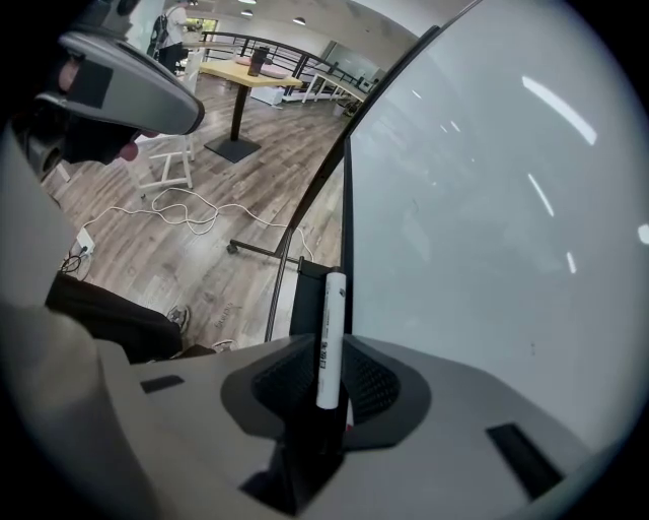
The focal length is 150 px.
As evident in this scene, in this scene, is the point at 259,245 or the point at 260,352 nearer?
the point at 260,352

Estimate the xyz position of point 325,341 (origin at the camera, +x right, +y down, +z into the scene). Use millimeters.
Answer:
(-2, 64, 112)

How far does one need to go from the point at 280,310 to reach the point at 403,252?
0.839 metres

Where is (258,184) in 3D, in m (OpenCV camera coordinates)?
(-0.556, -0.608, 1.087)

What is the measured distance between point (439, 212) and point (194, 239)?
1.060 m

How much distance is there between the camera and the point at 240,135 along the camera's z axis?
3.895 ft

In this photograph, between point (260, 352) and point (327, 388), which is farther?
point (327, 388)

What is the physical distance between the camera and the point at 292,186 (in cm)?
126.6

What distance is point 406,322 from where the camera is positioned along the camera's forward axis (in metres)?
0.095

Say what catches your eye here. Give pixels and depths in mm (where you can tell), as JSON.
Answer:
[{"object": "black tray", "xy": [301, 302]}, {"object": "white whiteboard marker", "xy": [331, 306], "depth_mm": 121}]

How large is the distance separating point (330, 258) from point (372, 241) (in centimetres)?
107.0

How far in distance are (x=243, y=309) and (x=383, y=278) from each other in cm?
82.1

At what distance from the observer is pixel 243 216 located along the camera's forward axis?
93.2cm

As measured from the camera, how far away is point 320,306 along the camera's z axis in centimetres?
12.6

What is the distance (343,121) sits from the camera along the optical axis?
269.1 cm

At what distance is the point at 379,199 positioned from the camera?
157 millimetres

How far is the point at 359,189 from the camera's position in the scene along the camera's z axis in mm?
201

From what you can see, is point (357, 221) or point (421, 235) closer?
point (421, 235)
